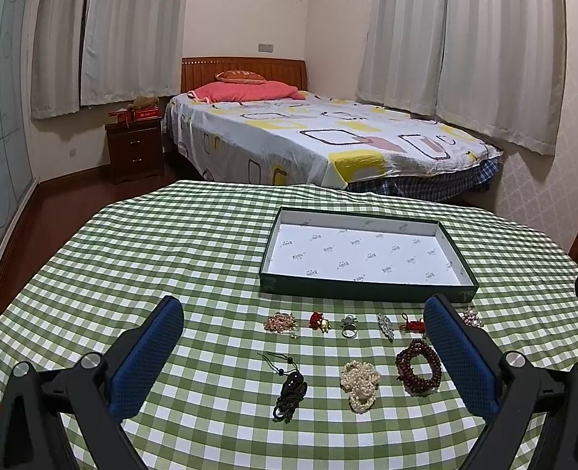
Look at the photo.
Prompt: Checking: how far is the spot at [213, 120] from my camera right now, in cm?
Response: 144.4 centimeters

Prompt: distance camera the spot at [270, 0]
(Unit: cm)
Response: 225.0 centimeters

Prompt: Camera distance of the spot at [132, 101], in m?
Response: 2.017 meters

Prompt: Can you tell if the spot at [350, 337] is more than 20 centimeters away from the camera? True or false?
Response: true

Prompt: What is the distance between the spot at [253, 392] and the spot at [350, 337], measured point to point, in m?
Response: 0.137 meters

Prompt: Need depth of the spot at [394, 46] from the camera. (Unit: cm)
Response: 176.4 centimeters

